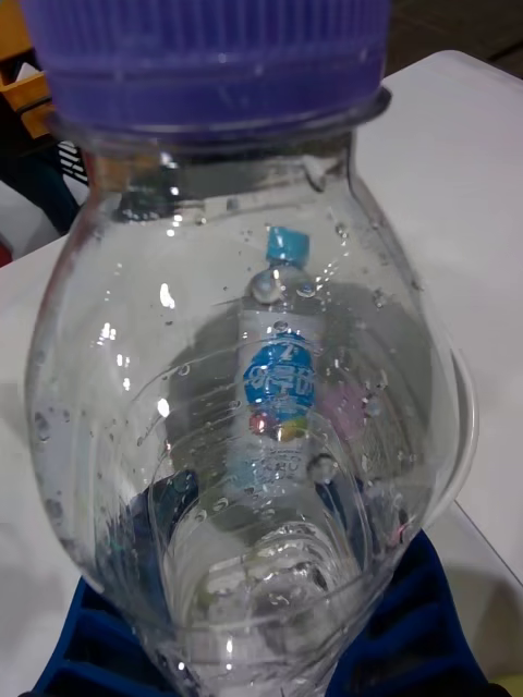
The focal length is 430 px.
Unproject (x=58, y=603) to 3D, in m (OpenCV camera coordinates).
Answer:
(-0.213, 0.271, 0.454)

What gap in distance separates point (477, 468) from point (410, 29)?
289.0 centimetres

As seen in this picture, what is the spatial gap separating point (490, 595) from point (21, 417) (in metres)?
0.588

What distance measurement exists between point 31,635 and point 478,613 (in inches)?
17.55

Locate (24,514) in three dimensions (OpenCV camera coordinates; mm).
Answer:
(-280, 196, 510)

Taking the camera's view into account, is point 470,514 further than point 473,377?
No

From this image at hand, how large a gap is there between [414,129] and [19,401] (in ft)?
2.599

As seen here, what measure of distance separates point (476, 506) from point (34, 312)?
66.8cm

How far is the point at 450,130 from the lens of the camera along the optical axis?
74.2 centimetres

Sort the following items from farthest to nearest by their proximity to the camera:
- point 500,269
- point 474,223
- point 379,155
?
point 379,155
point 474,223
point 500,269

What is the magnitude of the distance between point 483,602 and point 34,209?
2.375 metres

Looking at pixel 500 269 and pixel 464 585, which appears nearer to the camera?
pixel 464 585

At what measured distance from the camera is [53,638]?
438 millimetres

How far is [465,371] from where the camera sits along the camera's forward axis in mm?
509

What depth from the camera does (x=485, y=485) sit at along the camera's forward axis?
0.445 metres

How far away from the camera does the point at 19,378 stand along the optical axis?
2.018ft

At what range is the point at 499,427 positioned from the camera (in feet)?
1.543

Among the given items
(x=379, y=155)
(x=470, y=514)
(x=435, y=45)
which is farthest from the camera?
(x=435, y=45)

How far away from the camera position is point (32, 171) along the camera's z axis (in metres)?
1.651

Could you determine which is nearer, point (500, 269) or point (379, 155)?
point (500, 269)

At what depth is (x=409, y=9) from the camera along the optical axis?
2.587m

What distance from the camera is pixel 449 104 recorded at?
781 millimetres

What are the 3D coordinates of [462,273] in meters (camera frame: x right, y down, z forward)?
(0.280, -0.106, 0.581)
